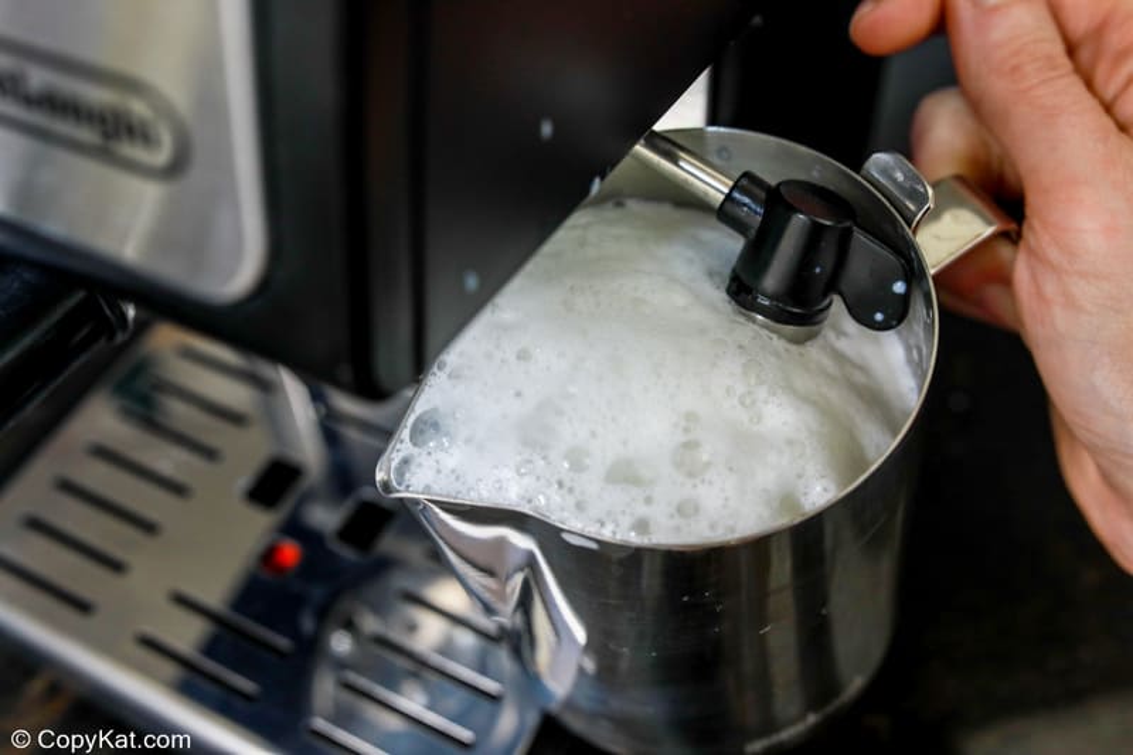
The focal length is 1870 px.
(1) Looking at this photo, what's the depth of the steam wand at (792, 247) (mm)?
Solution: 334 mm
